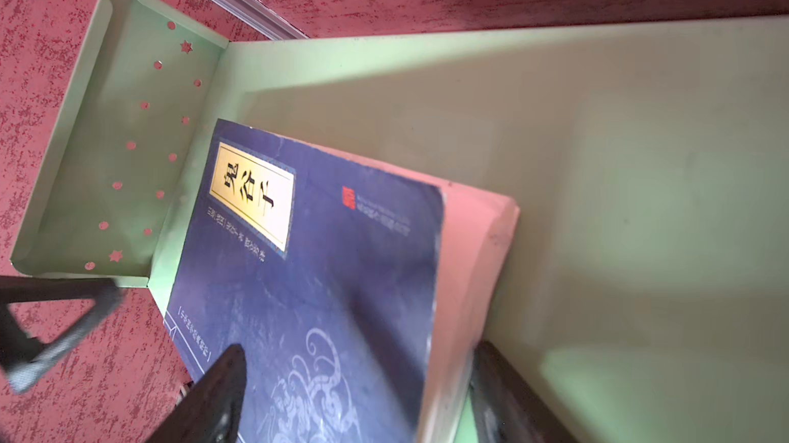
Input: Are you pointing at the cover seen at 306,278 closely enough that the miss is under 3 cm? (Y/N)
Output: Y
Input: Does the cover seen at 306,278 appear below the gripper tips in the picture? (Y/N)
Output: N
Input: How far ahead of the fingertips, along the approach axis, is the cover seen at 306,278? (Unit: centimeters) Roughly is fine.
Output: 3 cm
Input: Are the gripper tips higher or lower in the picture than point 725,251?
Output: lower
